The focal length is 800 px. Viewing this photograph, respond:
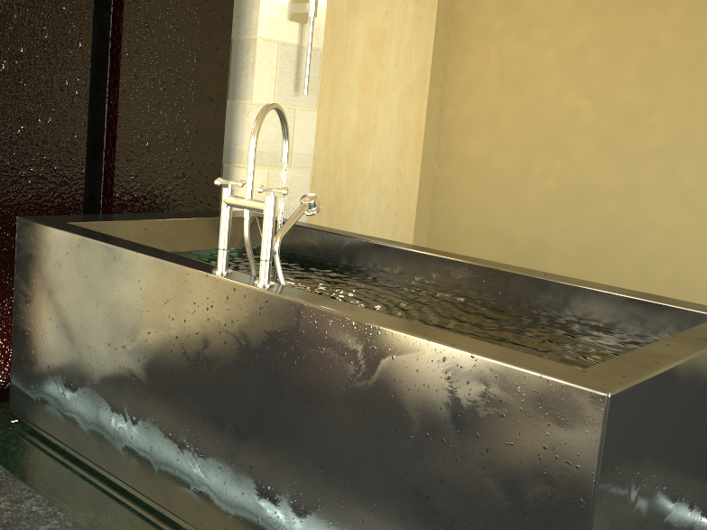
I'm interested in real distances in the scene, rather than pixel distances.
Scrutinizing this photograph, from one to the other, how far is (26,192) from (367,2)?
256 cm

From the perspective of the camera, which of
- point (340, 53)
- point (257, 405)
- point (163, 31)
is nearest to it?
point (257, 405)

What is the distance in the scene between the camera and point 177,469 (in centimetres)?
223

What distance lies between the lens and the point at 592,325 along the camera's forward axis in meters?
2.44

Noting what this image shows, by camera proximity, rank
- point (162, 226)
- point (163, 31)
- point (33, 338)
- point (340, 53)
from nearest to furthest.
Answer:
point (33, 338) → point (162, 226) → point (163, 31) → point (340, 53)

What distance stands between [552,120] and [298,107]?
1.83m

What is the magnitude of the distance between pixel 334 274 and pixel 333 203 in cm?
206

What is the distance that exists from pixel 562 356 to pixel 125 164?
6.85 feet

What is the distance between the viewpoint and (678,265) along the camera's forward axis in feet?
15.2

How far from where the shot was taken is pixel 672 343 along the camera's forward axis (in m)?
1.82

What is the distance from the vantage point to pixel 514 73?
519cm

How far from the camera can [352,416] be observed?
179 centimetres

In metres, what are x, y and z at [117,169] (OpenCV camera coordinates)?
(-0.99, -0.40, 3.33)

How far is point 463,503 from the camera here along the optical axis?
162cm

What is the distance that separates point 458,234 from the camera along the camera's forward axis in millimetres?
5558

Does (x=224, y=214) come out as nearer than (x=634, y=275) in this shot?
Yes

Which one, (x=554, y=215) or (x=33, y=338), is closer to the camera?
(x=33, y=338)

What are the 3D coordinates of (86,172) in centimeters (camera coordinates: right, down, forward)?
(-120, -41, 354)

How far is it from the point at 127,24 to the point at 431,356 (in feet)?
7.41

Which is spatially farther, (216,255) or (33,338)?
(216,255)

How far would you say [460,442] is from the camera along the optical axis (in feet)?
5.29

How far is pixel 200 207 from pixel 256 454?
1.91m

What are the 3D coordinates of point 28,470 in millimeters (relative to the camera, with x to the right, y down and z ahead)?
(-1014, 641, 2497)
